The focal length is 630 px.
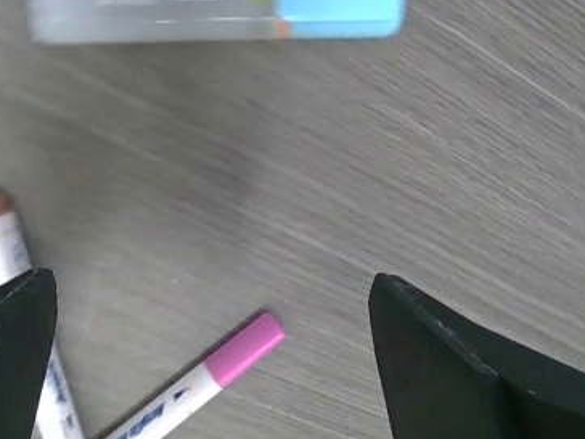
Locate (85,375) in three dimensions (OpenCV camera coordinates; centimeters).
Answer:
(-7.4, 5.6, 21.9)

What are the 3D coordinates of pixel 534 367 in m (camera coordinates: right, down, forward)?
(0.034, 0.021, 0.094)

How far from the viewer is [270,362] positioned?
240 mm

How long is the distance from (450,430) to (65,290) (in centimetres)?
14.8

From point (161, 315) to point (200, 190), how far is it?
0.156 feet

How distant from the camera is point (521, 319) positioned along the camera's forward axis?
0.891 ft

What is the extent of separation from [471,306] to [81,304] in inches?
6.03

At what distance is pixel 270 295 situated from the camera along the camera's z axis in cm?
23.4

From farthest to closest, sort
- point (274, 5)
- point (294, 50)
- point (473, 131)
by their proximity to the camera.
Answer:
point (473, 131)
point (294, 50)
point (274, 5)

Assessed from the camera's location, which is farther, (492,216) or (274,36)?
(492,216)

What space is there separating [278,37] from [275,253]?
7.6 cm

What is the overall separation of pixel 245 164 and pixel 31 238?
77 millimetres

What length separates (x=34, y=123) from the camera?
0.19 metres

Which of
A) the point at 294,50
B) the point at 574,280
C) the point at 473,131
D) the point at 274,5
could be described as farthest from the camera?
the point at 574,280

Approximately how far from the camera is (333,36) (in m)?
0.20

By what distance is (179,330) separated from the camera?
0.741 feet

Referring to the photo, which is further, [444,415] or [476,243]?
[476,243]

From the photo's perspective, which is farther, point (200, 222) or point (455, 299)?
point (455, 299)

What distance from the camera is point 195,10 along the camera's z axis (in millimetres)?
188

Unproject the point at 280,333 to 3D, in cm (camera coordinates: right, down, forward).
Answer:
(-0.5, 4.1, 22.6)

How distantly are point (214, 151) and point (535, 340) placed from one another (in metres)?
0.16

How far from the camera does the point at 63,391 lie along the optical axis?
20.4 centimetres

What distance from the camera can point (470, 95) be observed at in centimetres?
23.9
